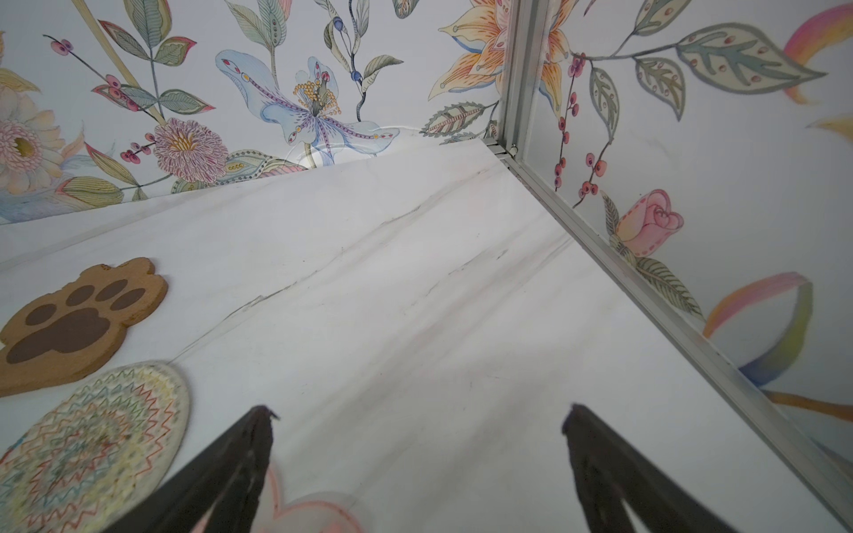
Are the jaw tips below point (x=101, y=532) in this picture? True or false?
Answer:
false
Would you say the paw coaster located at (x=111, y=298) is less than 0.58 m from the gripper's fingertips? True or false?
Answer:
true
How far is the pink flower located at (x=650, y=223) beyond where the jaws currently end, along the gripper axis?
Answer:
20.0 cm
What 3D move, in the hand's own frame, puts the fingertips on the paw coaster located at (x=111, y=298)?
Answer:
left 26.2 cm, down 6.3 cm, forward 15.6 cm
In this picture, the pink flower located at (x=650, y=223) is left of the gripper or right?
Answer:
right
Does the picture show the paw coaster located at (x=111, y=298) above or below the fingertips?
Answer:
above
